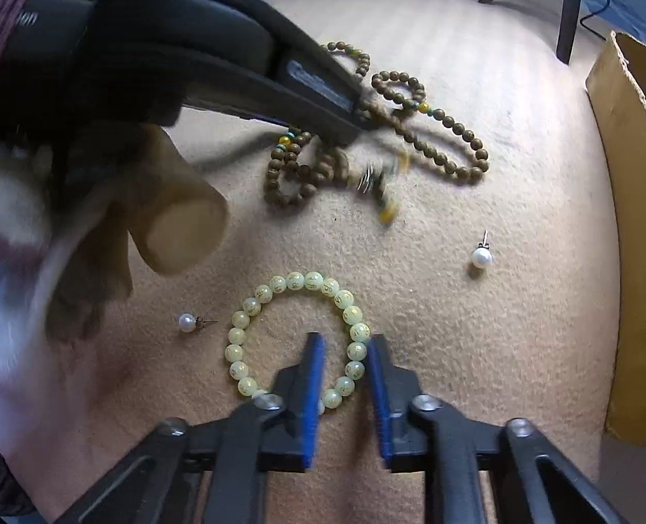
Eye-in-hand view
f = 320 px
The point at <384, 48> sits deeper in the scene than the point at <566, 268>, by 0.073 meters.
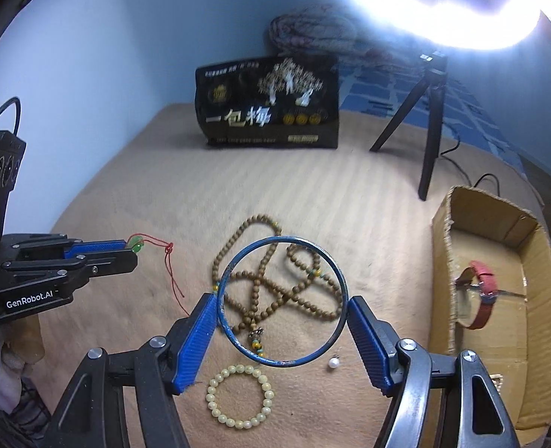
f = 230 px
The point at <415, 191> sits deeper in the scene than the point at <325, 291>, by 0.071 meters.
